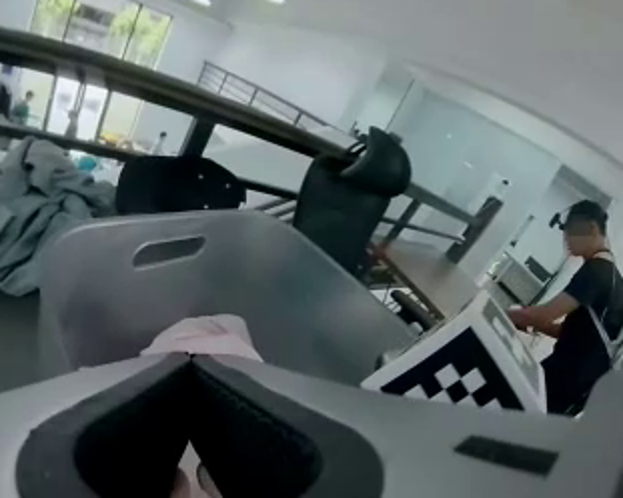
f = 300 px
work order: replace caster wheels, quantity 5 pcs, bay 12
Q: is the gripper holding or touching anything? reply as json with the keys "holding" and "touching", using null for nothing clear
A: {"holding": null, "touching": null}
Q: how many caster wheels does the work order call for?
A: 5 pcs
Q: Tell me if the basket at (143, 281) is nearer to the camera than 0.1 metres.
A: no
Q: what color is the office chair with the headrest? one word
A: black
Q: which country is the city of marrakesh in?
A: morocco
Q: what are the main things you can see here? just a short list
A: grey bin, pink cloth, grey fabric, black chairs, railing, person in a cap
